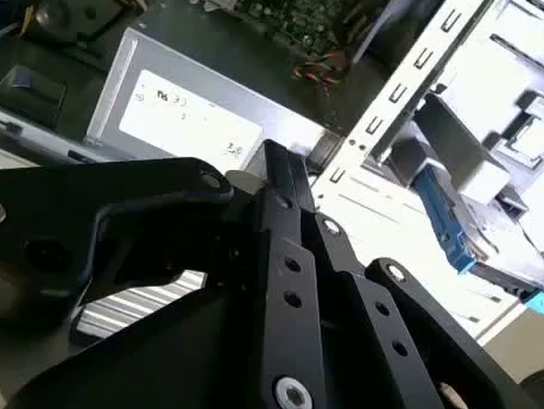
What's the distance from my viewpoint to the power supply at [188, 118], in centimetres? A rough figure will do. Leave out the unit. 28
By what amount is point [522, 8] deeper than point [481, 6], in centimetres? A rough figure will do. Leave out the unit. 6
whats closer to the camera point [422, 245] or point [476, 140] point [476, 140]
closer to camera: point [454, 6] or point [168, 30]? point [454, 6]
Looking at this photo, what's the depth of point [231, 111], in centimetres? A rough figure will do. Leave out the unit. 28
